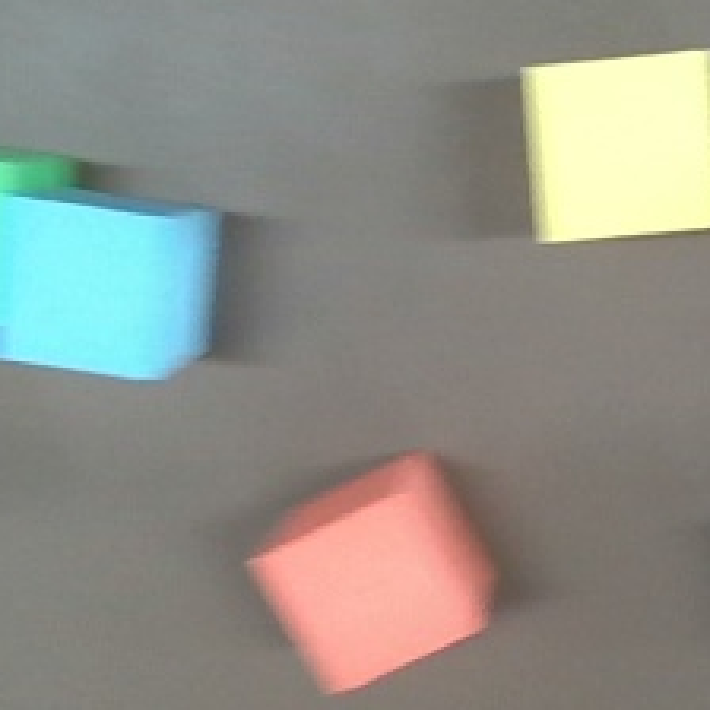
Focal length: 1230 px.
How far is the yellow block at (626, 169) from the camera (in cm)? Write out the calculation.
True size ≈ 6.0 cm
Opposite edges: (617, 57), (632, 233)
Apparent size = √((632 − 617)² + (233 − 57)²) = 177 px
Distance from the camera = focal length × true size ÷ apparent size = 1230 × 6.0 ÷ 177 = 41.7 cm
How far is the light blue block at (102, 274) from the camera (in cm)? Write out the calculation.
True size ≈ 6.2 cm
Opposite edges: (91, 371), (112, 198)
Apparent size = √((112 − 91)² + (371 − 198)²) = 174 px
Distance from the camera = focal length × true size ÷ apparent size = 1230 × 6.2 ÷ 174 = 43.8 cm
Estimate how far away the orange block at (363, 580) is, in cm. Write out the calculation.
True size ≈ 8.4 cm
Opposite edges: (283, 621), (470, 527)
Apparent size = √((470 − 283)² + (621 − 527)²) = 209 px
Distance from the camera = focal length × true size ÷ apparent size = 1230 × 8.4 ÷ 209 = 49.4 cm
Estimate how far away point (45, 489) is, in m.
0.52
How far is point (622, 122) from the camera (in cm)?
42.0
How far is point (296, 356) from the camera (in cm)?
50.3
